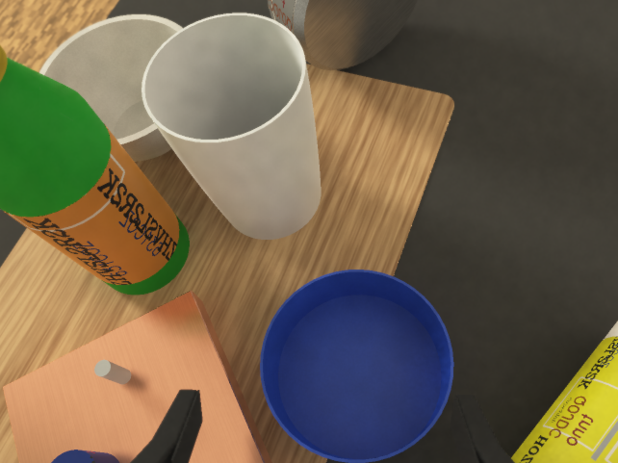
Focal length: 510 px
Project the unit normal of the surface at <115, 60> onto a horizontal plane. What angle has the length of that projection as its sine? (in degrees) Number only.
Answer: 63
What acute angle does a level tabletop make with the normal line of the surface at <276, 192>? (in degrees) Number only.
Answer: 3
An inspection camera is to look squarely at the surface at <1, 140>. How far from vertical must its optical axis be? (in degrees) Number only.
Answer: 67
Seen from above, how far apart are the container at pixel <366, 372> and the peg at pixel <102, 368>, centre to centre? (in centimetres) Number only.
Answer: 10.5
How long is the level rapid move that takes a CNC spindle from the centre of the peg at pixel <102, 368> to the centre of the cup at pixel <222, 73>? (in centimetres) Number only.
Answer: 11.6
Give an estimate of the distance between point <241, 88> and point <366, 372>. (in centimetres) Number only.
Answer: 14.5
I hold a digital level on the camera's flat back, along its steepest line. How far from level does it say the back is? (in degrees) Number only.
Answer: 28
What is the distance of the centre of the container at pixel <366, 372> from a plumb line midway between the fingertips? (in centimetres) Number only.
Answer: 2.4
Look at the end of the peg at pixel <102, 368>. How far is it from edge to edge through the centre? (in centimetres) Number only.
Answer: 0.7
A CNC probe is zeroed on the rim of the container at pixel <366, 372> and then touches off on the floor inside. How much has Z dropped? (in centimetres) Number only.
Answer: 2.6
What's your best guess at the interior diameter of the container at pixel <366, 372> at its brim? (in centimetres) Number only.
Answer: 7.5
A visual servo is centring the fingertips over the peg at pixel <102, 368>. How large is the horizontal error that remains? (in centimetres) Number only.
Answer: 9.9
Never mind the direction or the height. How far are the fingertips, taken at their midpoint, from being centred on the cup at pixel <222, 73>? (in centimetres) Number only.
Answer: 12.6
